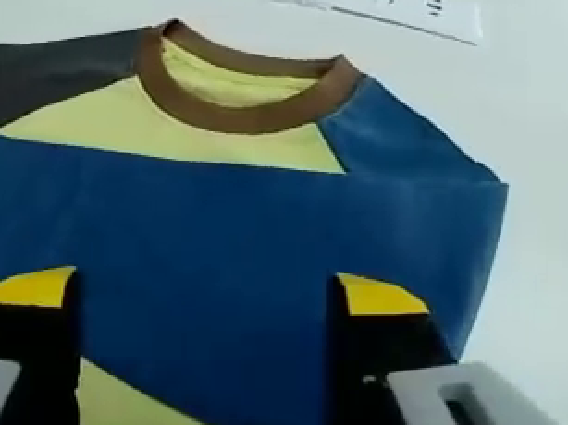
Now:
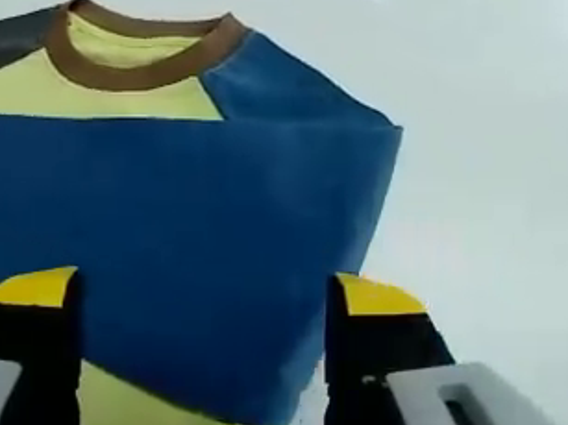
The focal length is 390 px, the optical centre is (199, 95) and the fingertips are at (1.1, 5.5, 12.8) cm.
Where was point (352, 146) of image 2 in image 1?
[465, 205]
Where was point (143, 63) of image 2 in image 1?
[254, 103]
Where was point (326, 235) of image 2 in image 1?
[436, 294]
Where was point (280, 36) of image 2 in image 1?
[389, 81]
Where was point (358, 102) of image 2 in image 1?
[469, 158]
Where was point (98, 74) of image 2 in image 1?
[203, 112]
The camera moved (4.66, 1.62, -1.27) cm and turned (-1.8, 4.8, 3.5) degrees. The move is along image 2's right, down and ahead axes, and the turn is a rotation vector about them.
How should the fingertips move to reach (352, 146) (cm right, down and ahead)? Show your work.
Same point in image 1: (465, 205)
Lens distortion: too large to triangulate
Depth by eye ≈ 17.9 cm
Right of the camera ≈ 7.5 cm
Down from the camera ≈ 2.5 cm
Offset = (right, down, depth) - fingertips = (7.5, 2.5, 17.9) - (1.1, 5.5, 12.8) = (6.4, -3.0, 5.1) cm
If I closed now, would that point be between the fingertips? no
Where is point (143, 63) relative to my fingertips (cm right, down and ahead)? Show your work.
Same point in image 1: (254, 103)
Lens distortion: small
Without the rotation = (254, 103) rotated by (1.8, -4.8, -3.5) degrees = (221, 88)
Parallax in x = 221 - 143 = 78 px
Pixels from centre = 221 - 199 = 22 px
Depth = (focal length * move right - pixels from centre * move ahead) / parallax = (390 * 4.66 - 22 * (-1.27)) / 78 = (1817.4 - (-27.94)) / 78 = 1845.34 / 78 = 23.7 cm
Right of the camera = (x - centre x) * depth / focal length = (143 - 199) * 23.7 / 390 = -3.4 cm
Down from the camera = (y - centre y) * depth / focal length = (63 - 95) * 23.7 / 390 = -1.9 cm
Offset = (right, down, depth) - fingertips = (-3.4, -1.9, 23.7) - (1.1, 5.5, 12.8) = (-4.5, -7.4, 10.9) cm
If I closed now, would that point be between the fingertips? no
